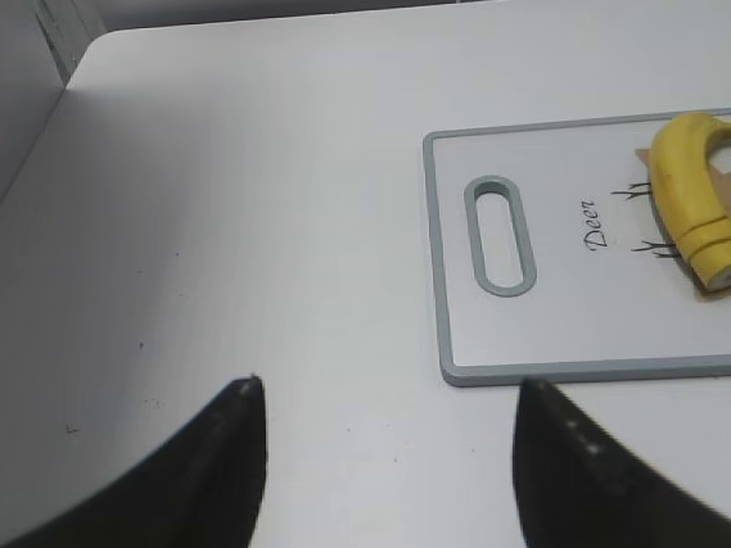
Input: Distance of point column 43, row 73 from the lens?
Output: 58.8 cm
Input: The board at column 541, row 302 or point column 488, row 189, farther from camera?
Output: point column 488, row 189
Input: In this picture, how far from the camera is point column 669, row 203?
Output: 40.7 cm
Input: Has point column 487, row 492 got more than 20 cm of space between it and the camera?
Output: yes
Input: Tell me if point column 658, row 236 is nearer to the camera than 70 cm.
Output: yes
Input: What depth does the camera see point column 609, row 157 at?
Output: 47.8 cm
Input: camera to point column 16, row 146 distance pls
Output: 54.8 cm
